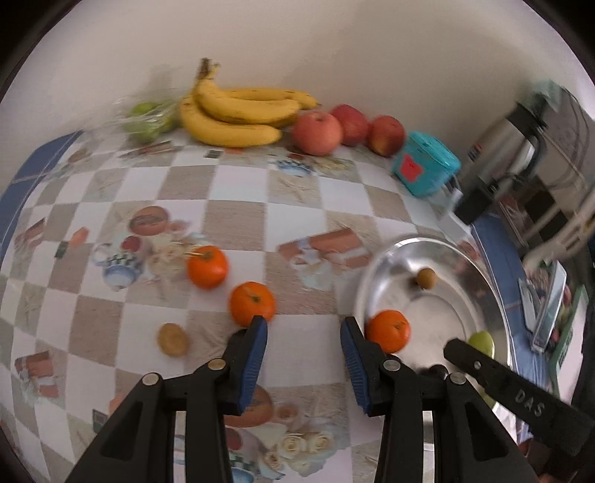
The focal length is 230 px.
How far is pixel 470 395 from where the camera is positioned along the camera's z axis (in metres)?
0.053

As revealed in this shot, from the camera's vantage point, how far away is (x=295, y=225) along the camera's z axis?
0.239 metres

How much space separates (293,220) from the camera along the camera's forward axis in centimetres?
24.2

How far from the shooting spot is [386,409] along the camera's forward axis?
6.3cm

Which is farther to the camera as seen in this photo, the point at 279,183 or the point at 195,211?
the point at 279,183

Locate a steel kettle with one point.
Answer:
[498, 149]

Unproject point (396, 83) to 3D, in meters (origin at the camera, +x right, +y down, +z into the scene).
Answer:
(0.186, -0.350, 0.317)

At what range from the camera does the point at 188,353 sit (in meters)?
0.156

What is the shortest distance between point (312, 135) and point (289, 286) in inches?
8.35

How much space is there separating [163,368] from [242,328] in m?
0.076

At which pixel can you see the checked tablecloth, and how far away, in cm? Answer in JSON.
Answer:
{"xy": [238, 212], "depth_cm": 23.1}

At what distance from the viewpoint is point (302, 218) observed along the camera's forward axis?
0.806 ft

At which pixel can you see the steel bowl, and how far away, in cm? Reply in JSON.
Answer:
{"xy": [447, 282], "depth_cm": 24.8}

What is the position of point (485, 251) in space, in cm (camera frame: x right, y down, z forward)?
(33.1, -1.7, 31.2)

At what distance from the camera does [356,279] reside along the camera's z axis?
22.3 centimetres

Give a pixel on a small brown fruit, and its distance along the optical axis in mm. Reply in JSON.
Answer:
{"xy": [172, 339], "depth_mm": 140}

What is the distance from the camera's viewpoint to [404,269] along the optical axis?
0.237 meters

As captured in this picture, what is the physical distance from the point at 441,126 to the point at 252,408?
60.9 cm

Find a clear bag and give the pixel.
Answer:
[147, 117]

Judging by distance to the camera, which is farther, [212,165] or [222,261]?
[212,165]

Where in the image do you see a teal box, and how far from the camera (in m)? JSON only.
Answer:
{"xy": [426, 164], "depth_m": 0.278}

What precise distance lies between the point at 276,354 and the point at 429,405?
0.131 m

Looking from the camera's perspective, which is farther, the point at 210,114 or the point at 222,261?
the point at 210,114
